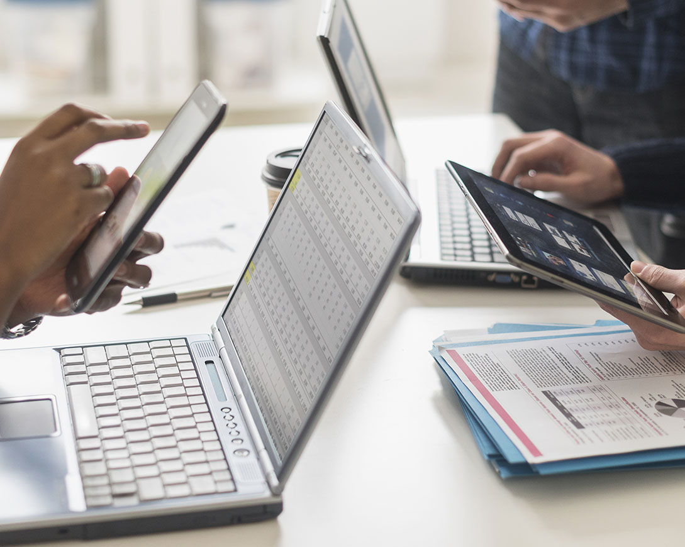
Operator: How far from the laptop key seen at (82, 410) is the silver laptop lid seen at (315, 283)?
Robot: 0.227 meters.
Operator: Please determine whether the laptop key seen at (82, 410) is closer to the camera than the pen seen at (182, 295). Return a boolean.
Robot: True
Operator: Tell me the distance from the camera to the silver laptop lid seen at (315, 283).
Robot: 0.986 meters.
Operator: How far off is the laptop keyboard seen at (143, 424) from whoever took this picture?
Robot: 0.999 meters.
